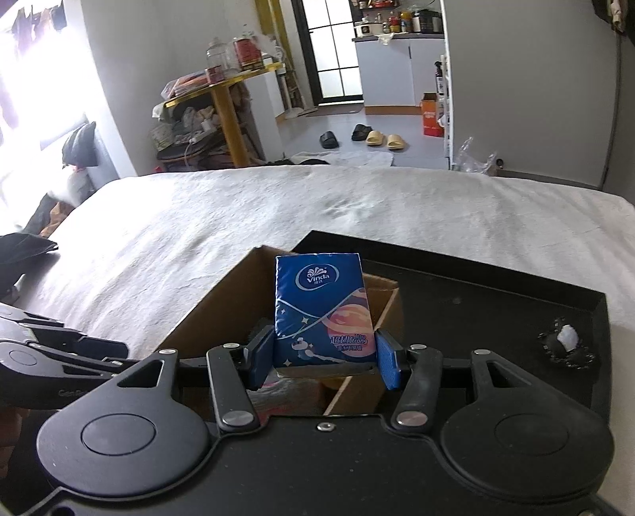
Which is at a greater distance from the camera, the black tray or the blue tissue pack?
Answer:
Of the black tray and the blue tissue pack, the one with the larger depth is the black tray.
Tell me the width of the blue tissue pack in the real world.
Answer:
The span of the blue tissue pack from edge to edge is 41 mm.
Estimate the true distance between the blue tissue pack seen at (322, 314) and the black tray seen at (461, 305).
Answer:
The direct distance between the blue tissue pack seen at (322, 314) and the black tray seen at (461, 305) works out to 235 mm.
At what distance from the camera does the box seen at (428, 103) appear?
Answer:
The distance between the lens and the box seen at (428, 103) is 1712 mm.
